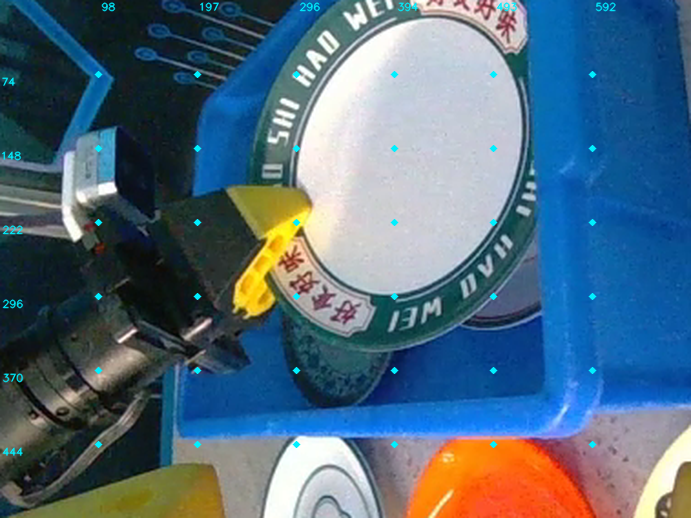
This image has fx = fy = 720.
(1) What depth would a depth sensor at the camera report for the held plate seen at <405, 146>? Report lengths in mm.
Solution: 334
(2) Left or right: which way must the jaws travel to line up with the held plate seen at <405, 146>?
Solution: left
